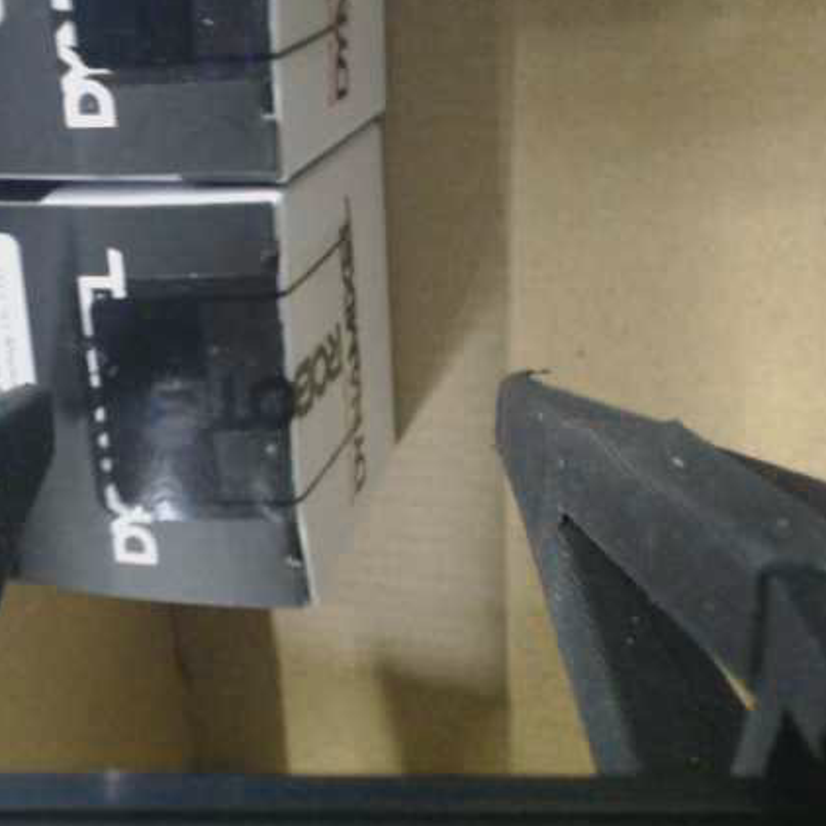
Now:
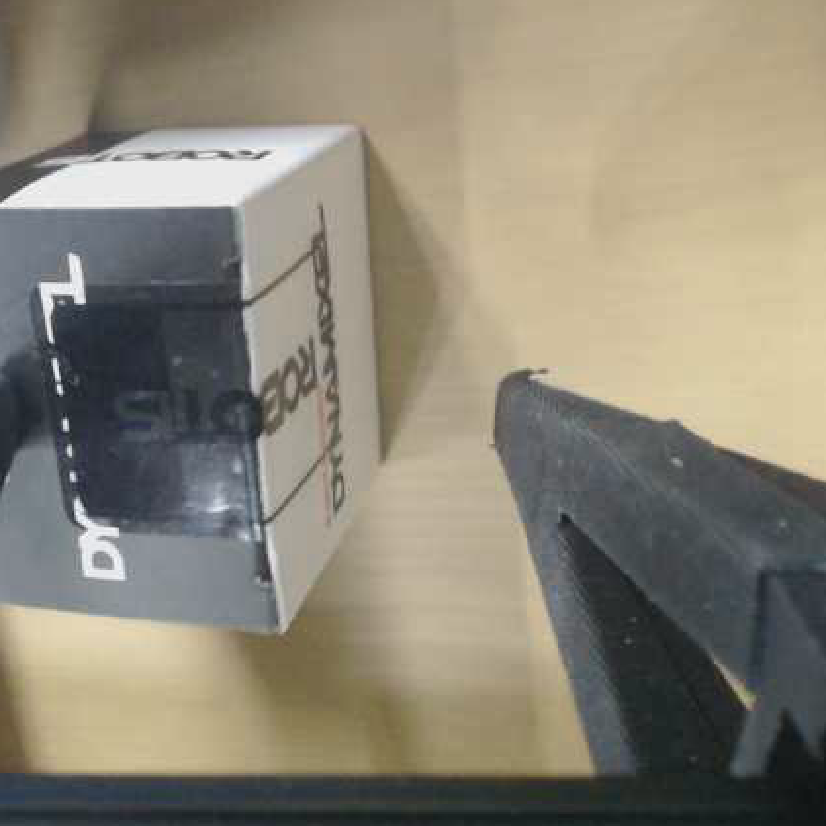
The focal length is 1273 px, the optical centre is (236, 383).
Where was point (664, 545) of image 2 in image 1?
on the gripper
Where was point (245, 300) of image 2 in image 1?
moved
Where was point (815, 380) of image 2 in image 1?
out of view
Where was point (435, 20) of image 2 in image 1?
out of view
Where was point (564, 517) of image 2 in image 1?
on the gripper
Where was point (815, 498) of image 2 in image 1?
on the gripper
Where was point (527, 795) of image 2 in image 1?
on the gripper
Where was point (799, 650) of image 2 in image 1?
on the gripper
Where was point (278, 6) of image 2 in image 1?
out of view
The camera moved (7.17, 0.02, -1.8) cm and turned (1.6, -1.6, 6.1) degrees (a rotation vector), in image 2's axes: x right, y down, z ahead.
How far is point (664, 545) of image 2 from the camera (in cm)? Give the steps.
In image 1: it moves with the camera, so can't triangulate
Estimated depth ~ 11.0 cm
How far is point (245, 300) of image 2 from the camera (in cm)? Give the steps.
In image 1: it moved, so can't triangulate
Estimated depth ~ 16.1 cm
